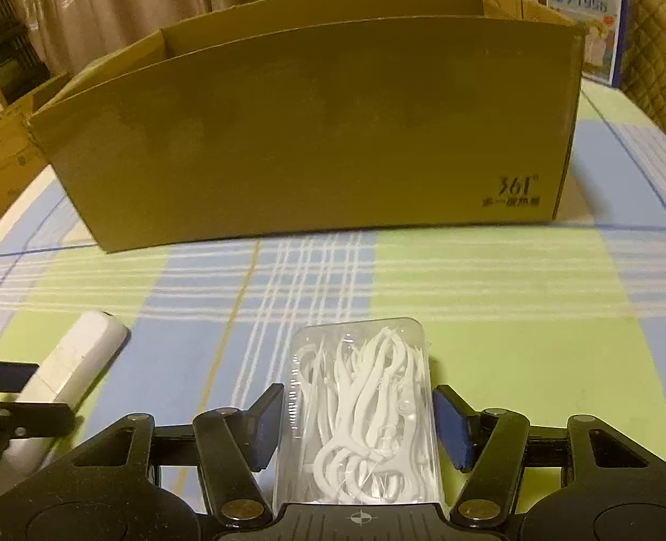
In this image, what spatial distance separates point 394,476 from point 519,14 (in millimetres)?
286

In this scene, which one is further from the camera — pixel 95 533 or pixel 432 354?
pixel 432 354

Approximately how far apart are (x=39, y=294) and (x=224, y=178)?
0.201 m

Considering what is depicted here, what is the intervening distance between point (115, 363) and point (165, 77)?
0.162 meters

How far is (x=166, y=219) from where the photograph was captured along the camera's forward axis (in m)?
0.260

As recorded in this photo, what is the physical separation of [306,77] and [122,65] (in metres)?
0.225

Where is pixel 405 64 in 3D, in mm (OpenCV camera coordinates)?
(33, -98, 172)

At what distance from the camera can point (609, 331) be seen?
16.9cm

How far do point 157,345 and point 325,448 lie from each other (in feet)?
0.467

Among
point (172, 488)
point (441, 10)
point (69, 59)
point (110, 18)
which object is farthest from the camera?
point (69, 59)

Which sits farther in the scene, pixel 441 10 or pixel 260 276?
pixel 441 10

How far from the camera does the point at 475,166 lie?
21.0cm

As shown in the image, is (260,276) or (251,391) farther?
(260,276)

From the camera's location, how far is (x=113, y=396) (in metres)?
0.193

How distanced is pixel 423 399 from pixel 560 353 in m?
0.092

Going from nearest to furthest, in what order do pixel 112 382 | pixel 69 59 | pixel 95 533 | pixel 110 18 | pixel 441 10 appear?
pixel 95 533 < pixel 112 382 < pixel 441 10 < pixel 110 18 < pixel 69 59

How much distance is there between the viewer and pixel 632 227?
0.718 feet

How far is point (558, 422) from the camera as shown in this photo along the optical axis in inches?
5.65

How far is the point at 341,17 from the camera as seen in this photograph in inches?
13.04

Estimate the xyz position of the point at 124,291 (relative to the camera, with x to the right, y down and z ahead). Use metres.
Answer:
(-0.146, 0.013, 0.255)

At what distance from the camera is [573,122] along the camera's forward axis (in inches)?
7.14

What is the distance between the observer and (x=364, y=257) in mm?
237

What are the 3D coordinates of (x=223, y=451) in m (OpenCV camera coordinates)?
(-0.023, 0.037, 0.076)
